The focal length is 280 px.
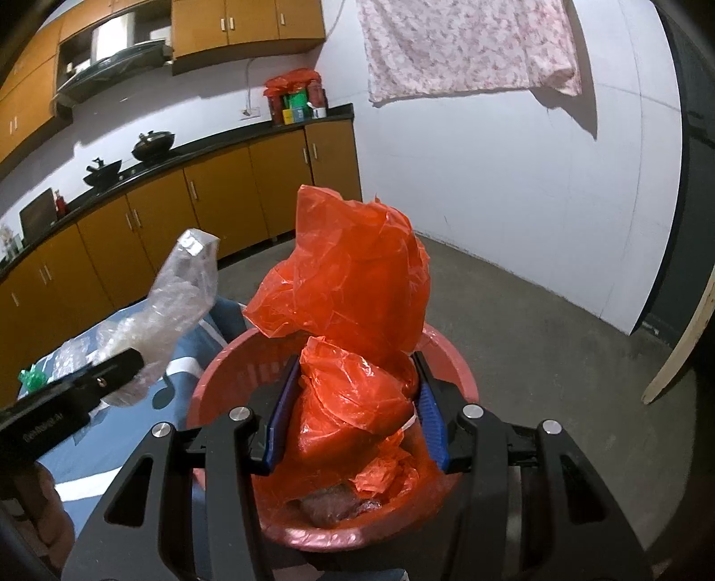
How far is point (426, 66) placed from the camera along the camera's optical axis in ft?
3.29

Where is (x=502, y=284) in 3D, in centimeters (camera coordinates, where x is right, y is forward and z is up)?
(65.8, 112.9, 2.8)

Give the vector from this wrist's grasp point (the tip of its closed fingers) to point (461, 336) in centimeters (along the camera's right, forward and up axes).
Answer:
(36.5, 78.6, -12.6)

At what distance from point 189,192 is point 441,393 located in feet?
5.46

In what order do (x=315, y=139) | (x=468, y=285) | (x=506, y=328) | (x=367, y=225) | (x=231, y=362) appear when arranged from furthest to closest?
(x=315, y=139)
(x=468, y=285)
(x=506, y=328)
(x=231, y=362)
(x=367, y=225)

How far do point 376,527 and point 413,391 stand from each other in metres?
0.12

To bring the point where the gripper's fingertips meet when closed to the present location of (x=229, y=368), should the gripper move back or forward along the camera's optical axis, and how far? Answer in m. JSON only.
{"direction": "forward", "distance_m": 0.148}

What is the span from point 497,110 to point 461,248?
76.4 cm

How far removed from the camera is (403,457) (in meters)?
0.28

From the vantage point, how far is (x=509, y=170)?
38.38 inches

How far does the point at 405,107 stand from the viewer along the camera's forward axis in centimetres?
125.7

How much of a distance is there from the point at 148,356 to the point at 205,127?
2.15 meters

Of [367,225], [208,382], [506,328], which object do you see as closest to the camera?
[367,225]

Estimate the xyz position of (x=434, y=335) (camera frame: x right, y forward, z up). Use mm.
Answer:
(80, 278, -47)

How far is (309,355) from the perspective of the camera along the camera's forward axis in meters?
0.10

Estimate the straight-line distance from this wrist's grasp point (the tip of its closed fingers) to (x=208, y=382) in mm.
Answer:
201

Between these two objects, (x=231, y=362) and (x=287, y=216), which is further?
(x=287, y=216)

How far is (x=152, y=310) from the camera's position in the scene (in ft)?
0.42

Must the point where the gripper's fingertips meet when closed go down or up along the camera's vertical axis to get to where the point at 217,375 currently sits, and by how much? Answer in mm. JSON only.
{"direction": "down", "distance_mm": 54}

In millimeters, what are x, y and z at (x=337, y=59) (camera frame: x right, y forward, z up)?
(-149, 1456, 1658)

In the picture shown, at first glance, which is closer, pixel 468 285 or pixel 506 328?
pixel 506 328

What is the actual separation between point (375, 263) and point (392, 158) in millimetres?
1675

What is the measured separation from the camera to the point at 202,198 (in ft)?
4.42

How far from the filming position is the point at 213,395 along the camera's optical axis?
0.24 meters

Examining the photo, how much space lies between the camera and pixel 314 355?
99mm

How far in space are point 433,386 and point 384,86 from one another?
1694 millimetres
